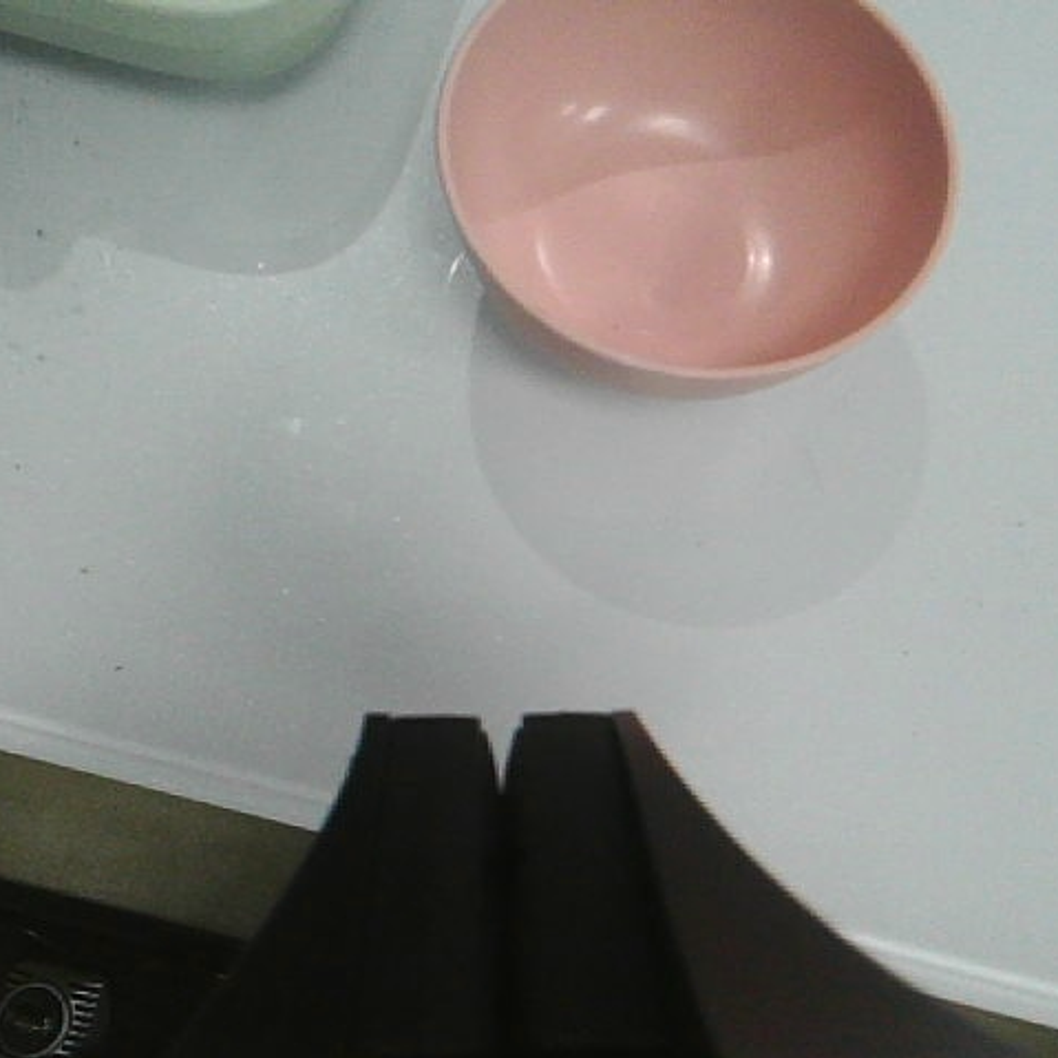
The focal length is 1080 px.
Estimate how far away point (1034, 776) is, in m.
0.298
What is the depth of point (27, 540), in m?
0.306
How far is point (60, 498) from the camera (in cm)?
31.0
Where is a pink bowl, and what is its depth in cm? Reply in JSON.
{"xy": [696, 186], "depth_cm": 32.5}
